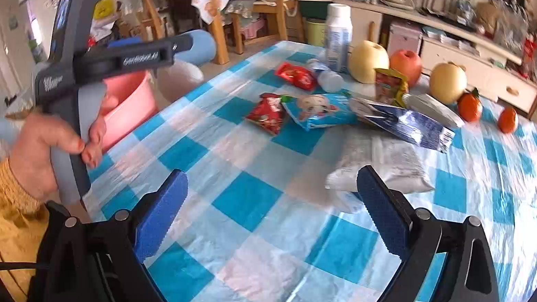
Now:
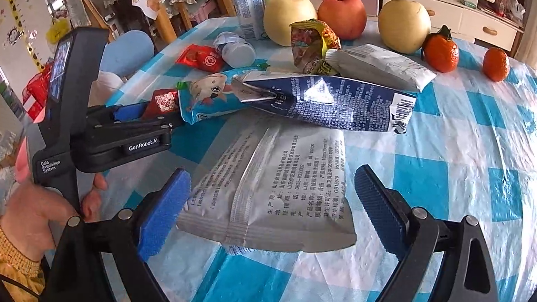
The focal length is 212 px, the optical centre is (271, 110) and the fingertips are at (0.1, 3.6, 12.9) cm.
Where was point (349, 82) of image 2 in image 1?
[422, 116]
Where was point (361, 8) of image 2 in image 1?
[419, 64]
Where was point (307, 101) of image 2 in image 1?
[403, 122]
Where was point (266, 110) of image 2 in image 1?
[379, 125]
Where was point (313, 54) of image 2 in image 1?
[389, 94]
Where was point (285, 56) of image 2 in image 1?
[361, 90]
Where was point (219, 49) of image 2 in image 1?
[315, 73]
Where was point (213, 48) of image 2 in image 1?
[309, 71]
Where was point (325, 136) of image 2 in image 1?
[408, 146]
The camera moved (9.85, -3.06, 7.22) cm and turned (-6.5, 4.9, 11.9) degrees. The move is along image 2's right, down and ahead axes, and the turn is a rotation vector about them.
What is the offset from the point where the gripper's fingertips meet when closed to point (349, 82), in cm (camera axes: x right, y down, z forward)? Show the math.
In image 1: (422, 116)
Lens distortion: too large to triangulate
Depth ≈ 13.6 cm
Right of the camera ≈ 5.3 cm
Down from the camera ≈ -1.9 cm
From the fingertips = (right, down, depth) - fingertips = (5.3, -1.9, 13.6) - (0.1, 3.6, 12.9) = (5.2, -5.5, 0.7) cm
Would the fingertips close on that exact spot? no
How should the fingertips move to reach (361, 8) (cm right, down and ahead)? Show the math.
In image 1: (419, 64)
Lens distortion: too large to triangulate
Depth ≈ 25.7 cm
Right of the camera ≈ 12.9 cm
Down from the camera ≈ -14.7 cm
From the fingertips = (right, down, depth) - fingertips = (12.9, -14.7, 25.7) - (0.1, 3.6, 12.9) = (12.8, -18.3, 12.8) cm
Would the fingertips close on that exact spot? no
